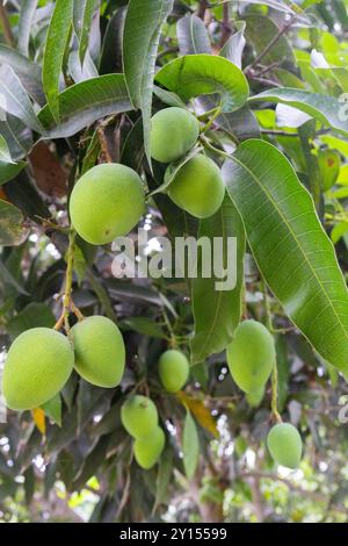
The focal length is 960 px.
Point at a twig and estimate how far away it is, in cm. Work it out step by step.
Pixel: (272, 43)
Endpoints: (246, 73), (296, 14)
Apparent size = √((296 - 246)² + (73 - 14)²) = 77 px
Physical size ≈ 10.0 cm
Depth = focal length × physical size / apparent size = 960 × 10.0 / 77 = 124.7 cm
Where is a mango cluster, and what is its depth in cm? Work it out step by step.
Pixel: (193, 172)
Endpoints: (162, 109), (209, 215)
Apparent size = √((209 - 162)² + (215 - 109)²) = 116 px
Physical size ≈ 10.7 cm
Depth = focal length × physical size / apparent size = 960 × 10.7 / 116 = 88.6 cm
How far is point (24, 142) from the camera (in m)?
1.026
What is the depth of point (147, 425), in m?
1.324
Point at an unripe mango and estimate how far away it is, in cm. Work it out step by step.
Pixel: (107, 202)
Endpoints: (84, 238), (129, 169)
Apparent size = √((129 - 84)² + (238 - 169)²) = 82 px
Physical size ≈ 7.5 cm
Depth = focal length × physical size / apparent size = 960 × 7.5 / 82 = 87.8 cm
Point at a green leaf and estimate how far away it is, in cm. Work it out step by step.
Pixel: (205, 292)
Endpoints: (207, 357), (229, 198)
Apparent size = √((229 - 207)² + (357 - 198)²) = 161 px
Physical size ≈ 17.3 cm
Depth = focal length × physical size / apparent size = 960 × 17.3 / 161 = 103.2 cm
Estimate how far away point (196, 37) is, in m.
1.049
